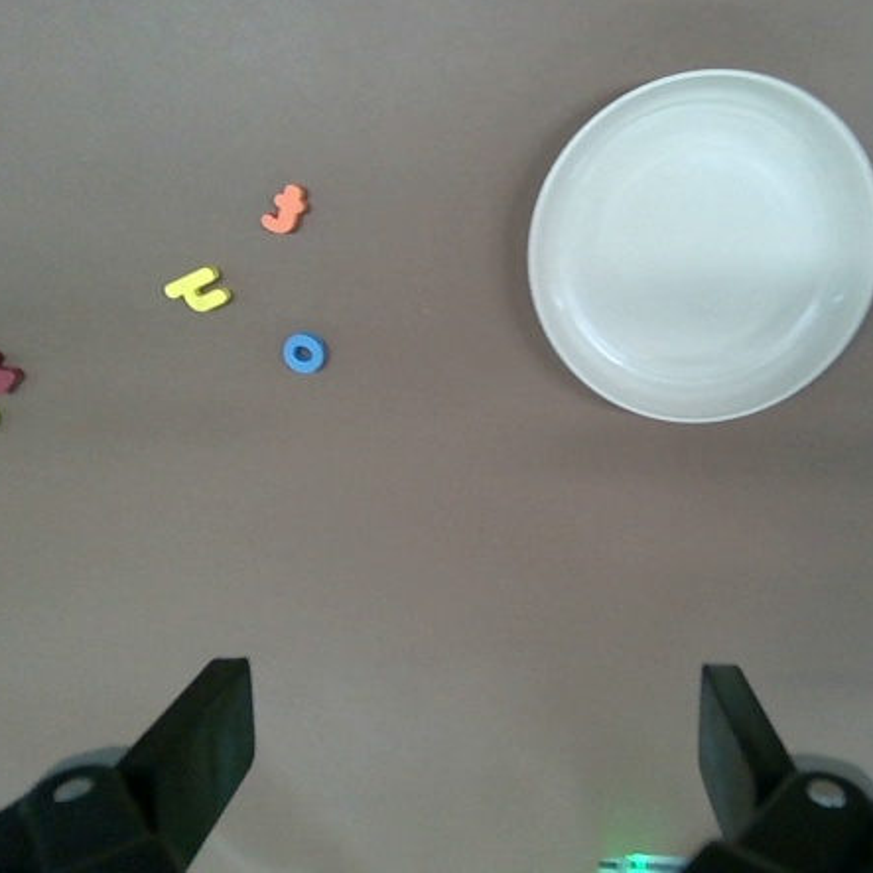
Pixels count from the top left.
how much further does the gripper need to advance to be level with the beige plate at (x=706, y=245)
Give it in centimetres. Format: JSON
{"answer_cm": 29.9}
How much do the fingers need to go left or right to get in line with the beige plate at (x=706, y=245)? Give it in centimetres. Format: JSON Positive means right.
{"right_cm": 11.5}
